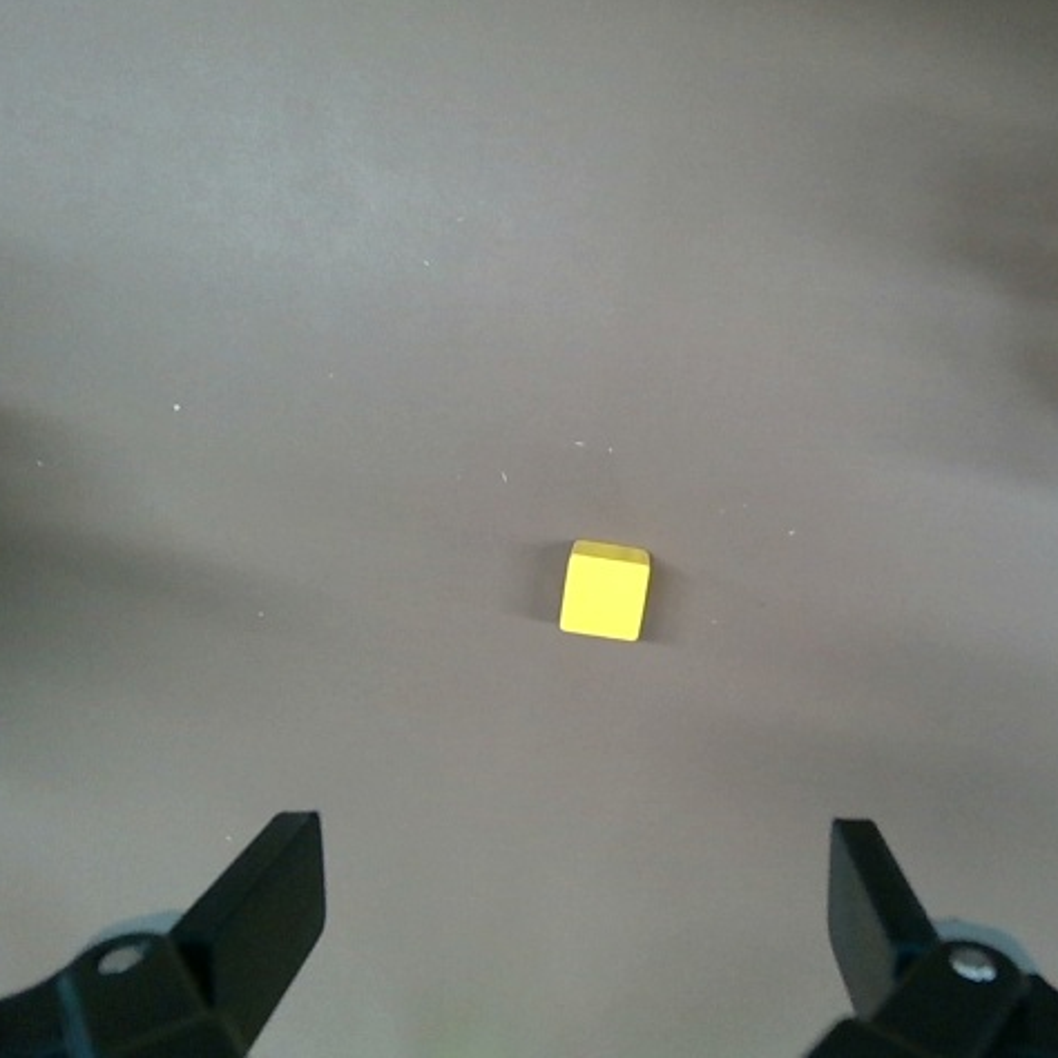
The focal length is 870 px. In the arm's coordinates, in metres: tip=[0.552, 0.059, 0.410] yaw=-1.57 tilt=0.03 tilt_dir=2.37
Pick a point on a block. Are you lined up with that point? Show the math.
Block: pixel (606, 590)
Where the gripper would land: (633, 529)
Error right in the image ≈ -0.016 m
Error up in the image ≈ -0.030 m
Image right, in the arm's axes = (cos(yaw), sin(yaw)) = (cos(-1.57), sin(-1.57)) = (0.001, -1.000)
Image up, in the arm's axes = (-sin(yaw), cos(yaw)) = (1.000, 0.001)
Move = error right · image right + error up · image up = -0.016 · (0.001, -1.000) + (-0.030) · (1.000, 0.001) = (-0.030, 0.016) m
New position = tip + move = (0.552, 0.059) + (-0.030, 0.016) = (0.522, 0.075) m
Distance to move = √((-0.030)² + 0.016²) = 0.034 m
Lined up (within 0.02 m)? 0.034 ≥ 0.02, so no
